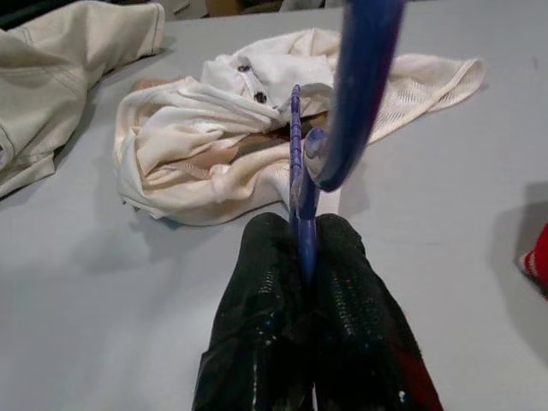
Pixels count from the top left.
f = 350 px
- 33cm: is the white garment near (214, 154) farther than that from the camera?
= no
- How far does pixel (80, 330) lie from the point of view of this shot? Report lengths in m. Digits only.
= 0.200
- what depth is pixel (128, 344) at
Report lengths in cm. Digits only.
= 18.8
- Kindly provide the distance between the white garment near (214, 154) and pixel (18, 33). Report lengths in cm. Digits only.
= 39.7
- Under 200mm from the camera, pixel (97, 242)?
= no
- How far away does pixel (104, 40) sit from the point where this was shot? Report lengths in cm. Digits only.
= 49.4
